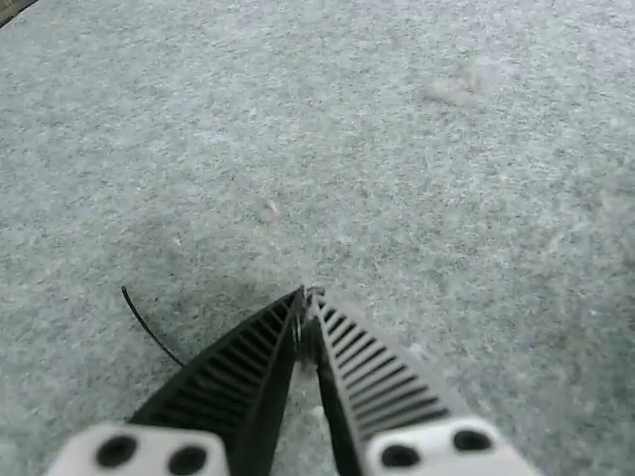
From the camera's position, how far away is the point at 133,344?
203 mm

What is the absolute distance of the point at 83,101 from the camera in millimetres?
321

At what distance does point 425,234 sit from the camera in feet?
0.72

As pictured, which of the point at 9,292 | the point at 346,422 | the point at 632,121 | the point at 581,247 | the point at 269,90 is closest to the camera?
the point at 346,422

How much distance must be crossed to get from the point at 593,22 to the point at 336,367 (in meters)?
0.33

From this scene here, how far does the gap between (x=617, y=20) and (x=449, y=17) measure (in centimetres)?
11.4

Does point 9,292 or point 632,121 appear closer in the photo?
point 9,292

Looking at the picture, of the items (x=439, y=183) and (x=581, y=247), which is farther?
(x=439, y=183)

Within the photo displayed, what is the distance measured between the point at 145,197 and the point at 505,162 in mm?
202

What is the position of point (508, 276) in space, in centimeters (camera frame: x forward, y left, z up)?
(20.2, -8.6, -1.7)

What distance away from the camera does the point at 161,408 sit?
3.38 inches

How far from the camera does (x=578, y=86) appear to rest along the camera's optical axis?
0.27m

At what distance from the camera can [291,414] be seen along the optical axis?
0.576 feet

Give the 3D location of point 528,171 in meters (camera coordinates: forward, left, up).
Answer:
(0.237, -0.112, 0.036)

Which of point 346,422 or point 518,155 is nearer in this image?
point 346,422

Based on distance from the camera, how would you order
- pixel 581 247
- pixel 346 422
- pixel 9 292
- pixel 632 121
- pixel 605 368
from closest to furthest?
pixel 346 422 < pixel 605 368 < pixel 581 247 < pixel 9 292 < pixel 632 121

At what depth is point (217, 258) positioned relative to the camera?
227 millimetres

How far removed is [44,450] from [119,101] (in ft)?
0.75

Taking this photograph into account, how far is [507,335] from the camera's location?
18.6 centimetres

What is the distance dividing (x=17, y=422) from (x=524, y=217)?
0.25 m

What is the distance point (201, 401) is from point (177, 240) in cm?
15.9

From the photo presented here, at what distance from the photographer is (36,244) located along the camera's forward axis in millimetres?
245

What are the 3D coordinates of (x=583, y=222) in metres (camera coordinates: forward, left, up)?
(0.214, -0.127, 0.008)
